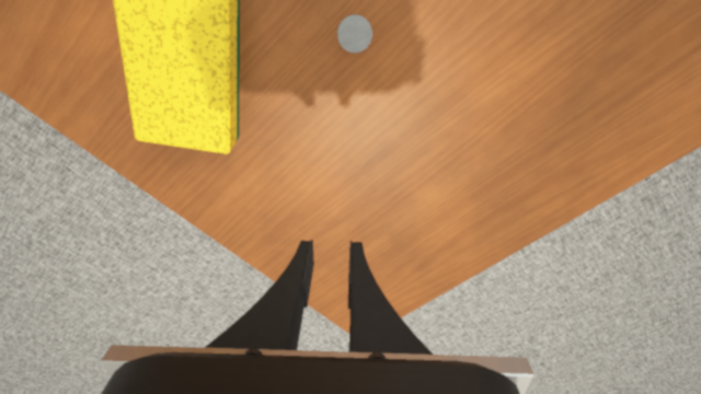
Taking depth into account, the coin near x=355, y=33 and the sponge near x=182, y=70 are 0.102 m apart.
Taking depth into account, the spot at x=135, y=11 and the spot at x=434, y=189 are 0.216 m apart.
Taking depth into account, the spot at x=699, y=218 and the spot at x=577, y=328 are 0.577 m apart.
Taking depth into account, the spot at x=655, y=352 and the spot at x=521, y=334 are 0.610 m apart.
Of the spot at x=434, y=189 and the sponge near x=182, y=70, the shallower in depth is the sponge near x=182, y=70.
